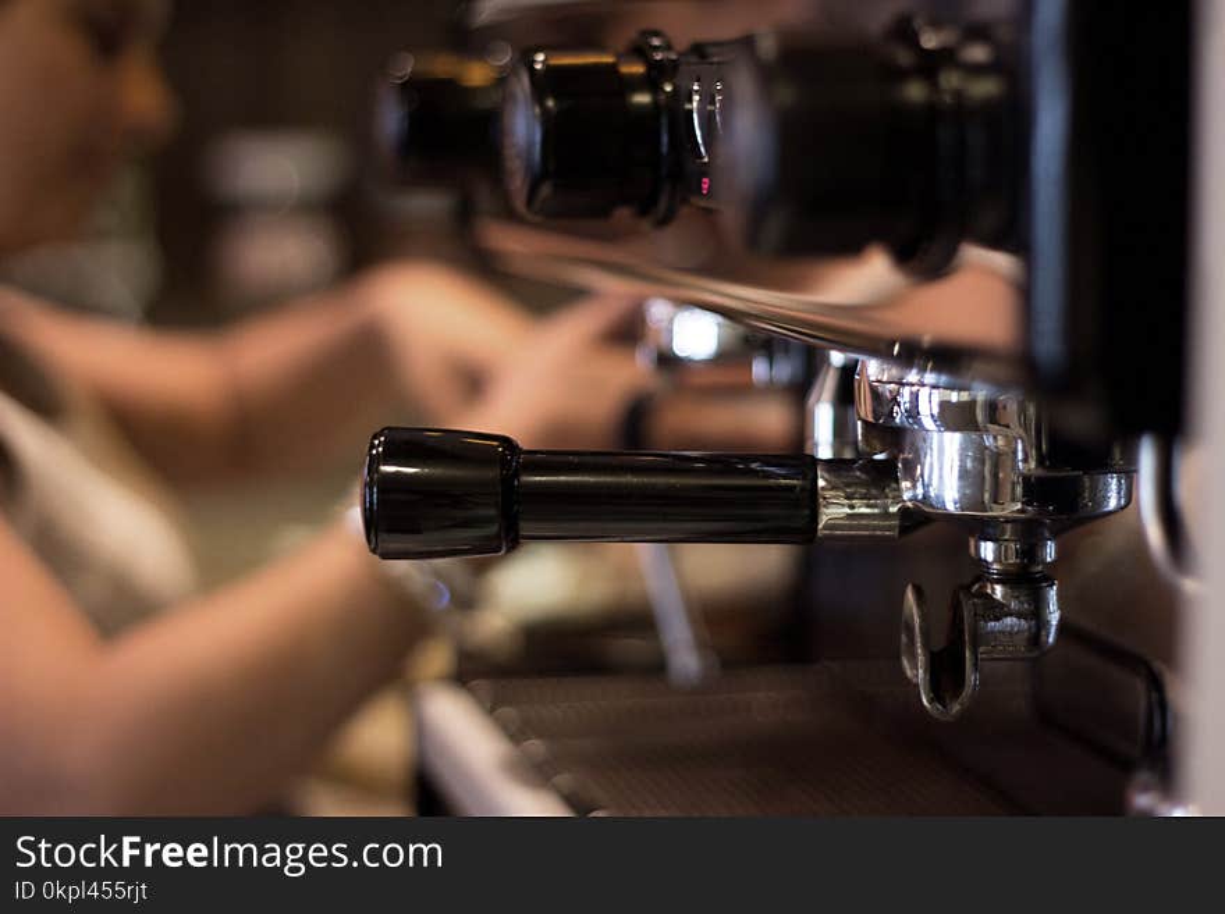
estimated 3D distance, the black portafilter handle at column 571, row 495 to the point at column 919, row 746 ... 0.275 metres
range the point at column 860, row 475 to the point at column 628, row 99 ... 0.123 metres
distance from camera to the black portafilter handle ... 0.559 metres
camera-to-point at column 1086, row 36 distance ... 0.430 metres
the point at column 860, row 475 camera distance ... 0.571 metres
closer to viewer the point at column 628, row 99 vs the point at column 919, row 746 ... The point at column 628, row 99
